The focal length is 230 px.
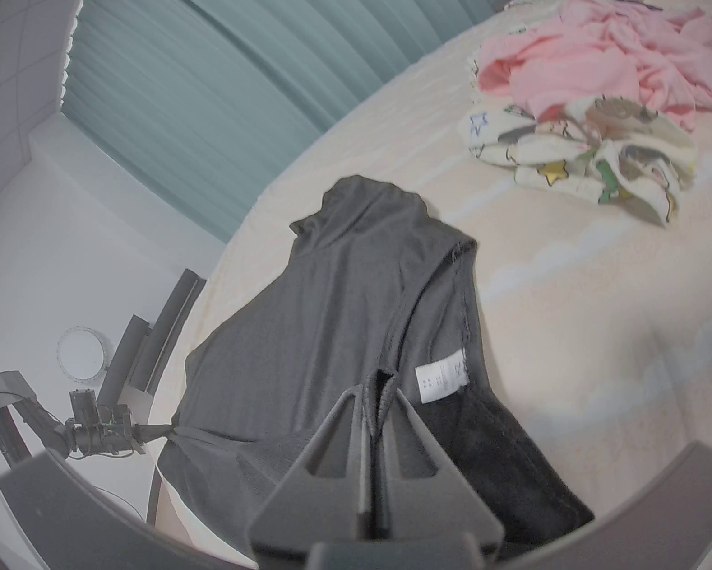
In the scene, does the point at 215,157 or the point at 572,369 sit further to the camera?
the point at 215,157

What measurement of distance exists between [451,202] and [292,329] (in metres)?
0.201

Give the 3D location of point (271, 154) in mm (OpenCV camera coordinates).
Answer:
(-632, -949, 1525)

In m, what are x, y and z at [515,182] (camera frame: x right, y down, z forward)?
(0.120, -0.075, 0.144)

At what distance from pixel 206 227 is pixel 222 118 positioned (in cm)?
124.0

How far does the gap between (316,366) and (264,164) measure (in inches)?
72.64

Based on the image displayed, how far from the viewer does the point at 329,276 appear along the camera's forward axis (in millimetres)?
247

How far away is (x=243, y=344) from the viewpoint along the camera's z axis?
31.9cm

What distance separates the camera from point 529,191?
0.132 m

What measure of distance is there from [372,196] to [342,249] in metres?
0.069

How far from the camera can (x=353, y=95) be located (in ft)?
3.729

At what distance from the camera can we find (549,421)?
7.5 cm

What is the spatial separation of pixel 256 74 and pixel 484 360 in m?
1.755

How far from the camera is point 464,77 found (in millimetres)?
304

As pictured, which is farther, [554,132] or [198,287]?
[198,287]

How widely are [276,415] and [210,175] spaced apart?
2.181 m

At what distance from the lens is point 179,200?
6.140ft

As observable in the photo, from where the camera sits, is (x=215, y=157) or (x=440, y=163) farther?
(x=215, y=157)

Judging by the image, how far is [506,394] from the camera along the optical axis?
9.4 cm

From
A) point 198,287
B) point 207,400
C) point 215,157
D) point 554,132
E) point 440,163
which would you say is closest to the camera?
point 554,132

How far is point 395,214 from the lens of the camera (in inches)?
8.34

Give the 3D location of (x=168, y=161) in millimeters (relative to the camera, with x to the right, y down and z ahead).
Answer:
(-1652, -1028, 1540)

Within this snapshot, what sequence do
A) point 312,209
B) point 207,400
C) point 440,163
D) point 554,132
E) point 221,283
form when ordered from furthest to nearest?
point 221,283 > point 312,209 > point 207,400 > point 440,163 > point 554,132
